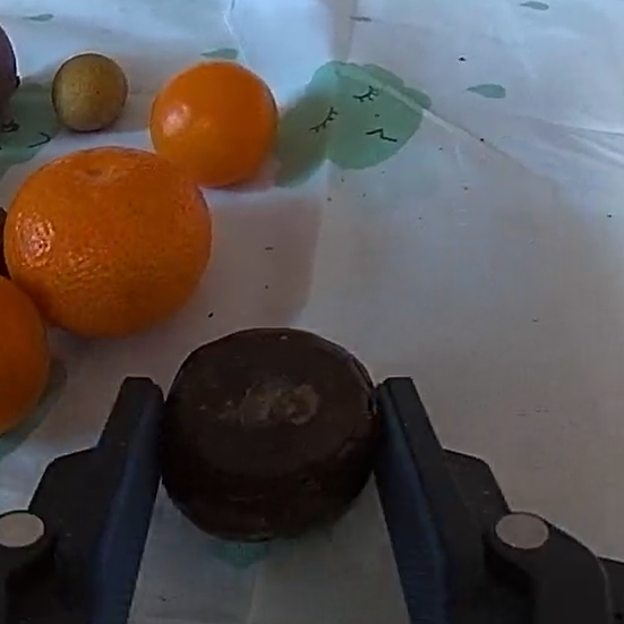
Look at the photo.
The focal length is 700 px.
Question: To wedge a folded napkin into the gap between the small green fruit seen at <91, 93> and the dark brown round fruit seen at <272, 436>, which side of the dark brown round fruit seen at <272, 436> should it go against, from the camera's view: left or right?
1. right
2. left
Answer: 2

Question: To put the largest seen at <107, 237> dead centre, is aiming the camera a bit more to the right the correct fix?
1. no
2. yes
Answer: 1

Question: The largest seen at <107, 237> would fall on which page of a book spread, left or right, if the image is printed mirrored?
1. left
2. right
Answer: 2

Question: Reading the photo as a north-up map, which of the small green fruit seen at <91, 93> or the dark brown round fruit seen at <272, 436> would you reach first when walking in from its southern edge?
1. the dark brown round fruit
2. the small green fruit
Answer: 1

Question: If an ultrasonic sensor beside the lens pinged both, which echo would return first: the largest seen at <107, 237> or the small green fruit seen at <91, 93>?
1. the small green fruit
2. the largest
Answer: 2

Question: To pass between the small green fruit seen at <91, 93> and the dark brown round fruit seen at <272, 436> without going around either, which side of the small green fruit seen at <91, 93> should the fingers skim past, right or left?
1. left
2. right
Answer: 2

